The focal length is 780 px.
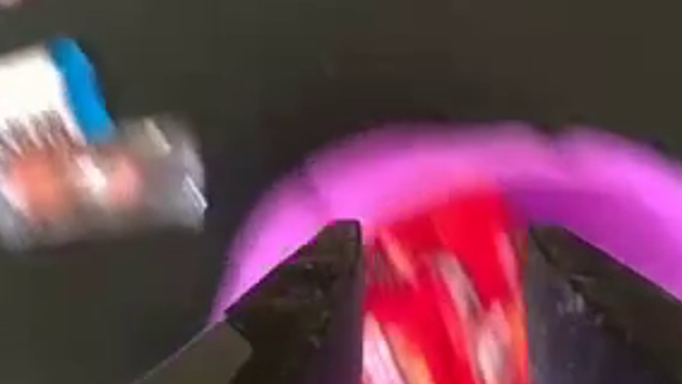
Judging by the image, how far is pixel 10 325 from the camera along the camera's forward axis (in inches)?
11.97

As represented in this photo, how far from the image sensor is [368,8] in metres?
0.30

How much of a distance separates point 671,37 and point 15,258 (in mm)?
284

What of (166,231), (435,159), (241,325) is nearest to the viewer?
(241,325)

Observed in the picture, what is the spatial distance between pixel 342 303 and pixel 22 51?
9.59 inches

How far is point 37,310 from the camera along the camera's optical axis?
0.30 metres

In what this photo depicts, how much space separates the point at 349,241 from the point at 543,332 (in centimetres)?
2.6

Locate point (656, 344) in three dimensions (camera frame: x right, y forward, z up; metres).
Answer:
(0.028, 0.069, -0.014)

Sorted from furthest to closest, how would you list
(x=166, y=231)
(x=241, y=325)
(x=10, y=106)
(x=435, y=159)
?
(x=166, y=231), (x=10, y=106), (x=435, y=159), (x=241, y=325)

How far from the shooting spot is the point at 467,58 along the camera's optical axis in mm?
316

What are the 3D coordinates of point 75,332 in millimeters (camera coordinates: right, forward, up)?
(-102, 309, -53)

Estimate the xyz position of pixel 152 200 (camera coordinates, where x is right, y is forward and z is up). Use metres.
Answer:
(-0.072, 0.303, -0.003)

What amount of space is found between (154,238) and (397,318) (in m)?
0.10

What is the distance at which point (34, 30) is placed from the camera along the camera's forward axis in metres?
0.28

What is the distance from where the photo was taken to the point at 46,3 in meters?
0.28

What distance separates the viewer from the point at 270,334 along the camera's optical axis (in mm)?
72

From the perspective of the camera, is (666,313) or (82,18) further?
(82,18)

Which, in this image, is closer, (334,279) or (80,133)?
(334,279)

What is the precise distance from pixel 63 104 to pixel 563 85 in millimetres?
200

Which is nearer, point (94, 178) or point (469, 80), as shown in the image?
point (94, 178)

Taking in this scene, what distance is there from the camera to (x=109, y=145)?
294 mm

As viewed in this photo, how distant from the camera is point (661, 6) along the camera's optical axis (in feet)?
1.07

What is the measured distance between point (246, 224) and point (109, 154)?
0.193ft
